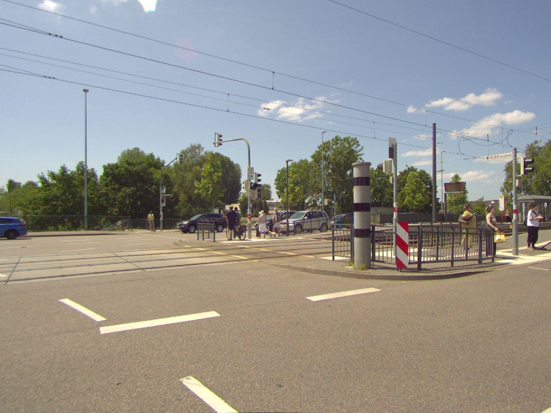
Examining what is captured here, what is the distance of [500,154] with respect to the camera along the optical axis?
12.2 m

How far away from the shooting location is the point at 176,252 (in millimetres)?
10878

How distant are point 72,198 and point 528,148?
94.7 meters

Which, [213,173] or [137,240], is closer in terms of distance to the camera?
[137,240]

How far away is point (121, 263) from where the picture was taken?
8.59 metres

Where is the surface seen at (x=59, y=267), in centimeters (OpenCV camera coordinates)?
(-519, 140, 802)

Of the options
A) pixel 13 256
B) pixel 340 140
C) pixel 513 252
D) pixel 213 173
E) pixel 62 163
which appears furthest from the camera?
pixel 340 140

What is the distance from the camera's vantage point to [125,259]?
9298mm

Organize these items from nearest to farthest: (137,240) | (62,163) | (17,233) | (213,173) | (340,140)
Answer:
(137,240)
(17,233)
(213,173)
(62,163)
(340,140)

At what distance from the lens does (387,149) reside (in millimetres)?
11031

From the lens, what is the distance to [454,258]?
9.72 metres

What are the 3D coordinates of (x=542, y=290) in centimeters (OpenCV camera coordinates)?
(488, 148, 629)

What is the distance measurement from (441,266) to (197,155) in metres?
62.1

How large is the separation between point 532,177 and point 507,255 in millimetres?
81832

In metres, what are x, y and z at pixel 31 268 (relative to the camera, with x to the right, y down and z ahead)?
(-5.70, 1.40, 7.81)

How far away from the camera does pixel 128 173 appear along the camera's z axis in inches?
2242

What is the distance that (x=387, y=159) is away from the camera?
11158 millimetres

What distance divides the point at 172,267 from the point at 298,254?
3842 millimetres

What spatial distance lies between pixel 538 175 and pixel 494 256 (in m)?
82.6

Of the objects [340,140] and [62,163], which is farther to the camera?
[340,140]

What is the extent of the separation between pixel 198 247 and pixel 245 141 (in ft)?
26.2

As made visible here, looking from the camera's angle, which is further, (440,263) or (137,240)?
(137,240)

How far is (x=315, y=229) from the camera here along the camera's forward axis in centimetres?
2270
